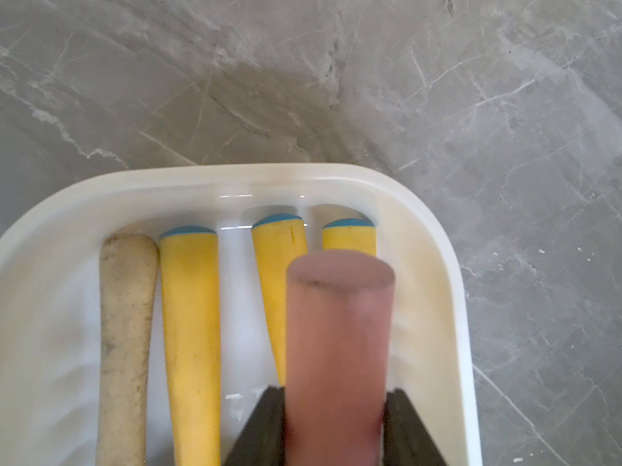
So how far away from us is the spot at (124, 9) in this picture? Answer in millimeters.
About 181 millimeters from the camera.
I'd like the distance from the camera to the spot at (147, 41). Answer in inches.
Roughly 7.2 inches from the viewpoint.
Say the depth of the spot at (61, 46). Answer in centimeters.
17.6 centimeters from the camera.
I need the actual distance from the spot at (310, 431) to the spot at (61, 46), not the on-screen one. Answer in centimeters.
Just about 20.0 centimeters.
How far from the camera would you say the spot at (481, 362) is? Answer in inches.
Somewhere near 8.2 inches.
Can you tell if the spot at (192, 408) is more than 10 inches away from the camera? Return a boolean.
false
